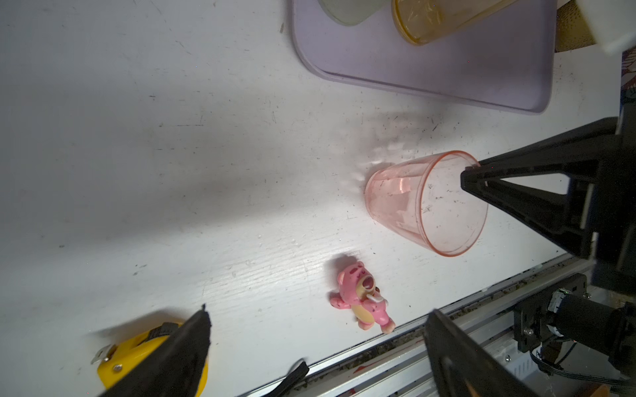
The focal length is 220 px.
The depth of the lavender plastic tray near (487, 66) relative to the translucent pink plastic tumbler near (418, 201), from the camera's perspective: farther.
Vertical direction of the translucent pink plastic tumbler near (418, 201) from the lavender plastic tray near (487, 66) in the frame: down
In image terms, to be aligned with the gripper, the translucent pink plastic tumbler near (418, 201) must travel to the left.
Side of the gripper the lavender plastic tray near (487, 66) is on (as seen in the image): right
